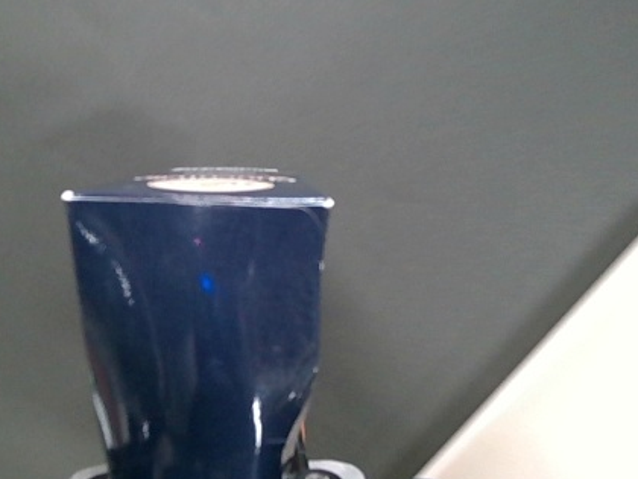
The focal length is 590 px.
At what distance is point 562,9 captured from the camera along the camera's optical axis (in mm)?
292

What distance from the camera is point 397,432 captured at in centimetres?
32.5

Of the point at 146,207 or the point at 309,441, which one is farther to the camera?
the point at 309,441

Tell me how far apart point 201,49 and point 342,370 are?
0.18m

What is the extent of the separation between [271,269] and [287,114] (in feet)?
0.67

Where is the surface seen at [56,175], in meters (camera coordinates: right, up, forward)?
(-0.130, 0.032, 0.281)

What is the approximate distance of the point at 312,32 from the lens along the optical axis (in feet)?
0.92

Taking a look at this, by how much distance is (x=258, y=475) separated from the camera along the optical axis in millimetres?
94

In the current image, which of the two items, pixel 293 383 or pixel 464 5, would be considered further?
pixel 464 5

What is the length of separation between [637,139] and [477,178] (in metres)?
0.08

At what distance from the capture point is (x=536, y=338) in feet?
1.06

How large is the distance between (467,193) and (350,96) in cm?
7.7

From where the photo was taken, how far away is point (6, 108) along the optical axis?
0.888 feet

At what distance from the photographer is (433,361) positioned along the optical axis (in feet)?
1.05

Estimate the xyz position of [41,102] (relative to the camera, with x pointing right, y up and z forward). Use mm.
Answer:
(-134, 66, 272)

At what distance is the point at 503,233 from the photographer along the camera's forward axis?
31.1 cm

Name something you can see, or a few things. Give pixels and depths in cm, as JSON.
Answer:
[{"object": "box", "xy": [201, 353], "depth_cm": 8.8}]
